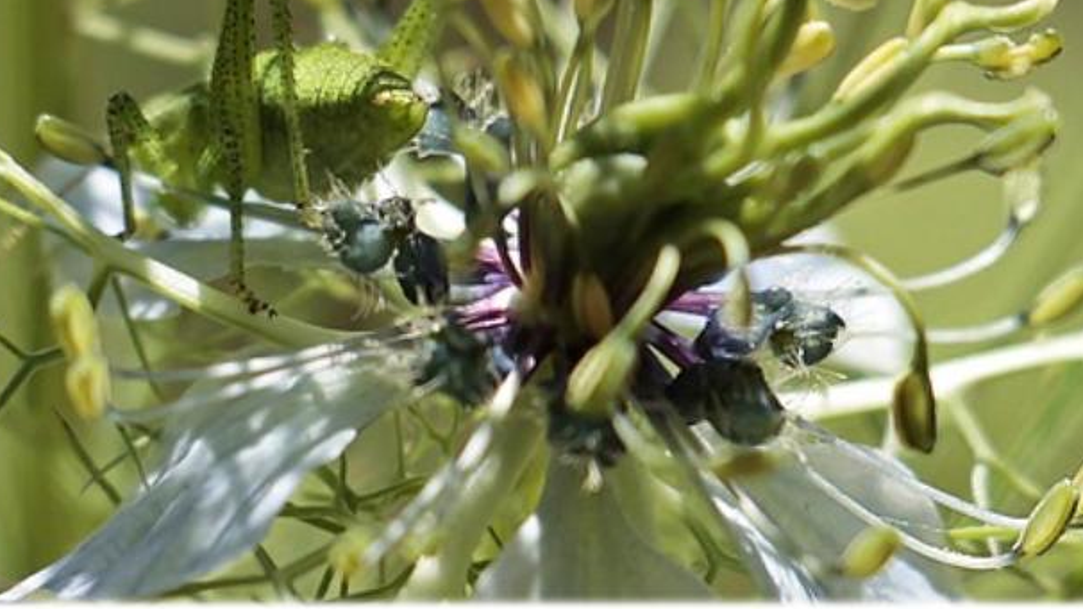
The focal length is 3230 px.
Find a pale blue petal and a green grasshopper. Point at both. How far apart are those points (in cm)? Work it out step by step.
Pale blue petal: at (224, 481), depth ~ 12.2 cm
Green grasshopper: at (274, 93), depth ~ 13.3 cm
Difference across the image ~ 1.5 cm
Depth difference = 13.3 - 12.2 = 1.1 cm
Total distance = sqrt(difference across the image**2 + depth difference**2) = sqrt(1.5**2 + 1.1**2) = 1.9 cm
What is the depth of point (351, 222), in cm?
12.9
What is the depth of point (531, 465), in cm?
12.6
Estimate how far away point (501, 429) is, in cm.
12.3
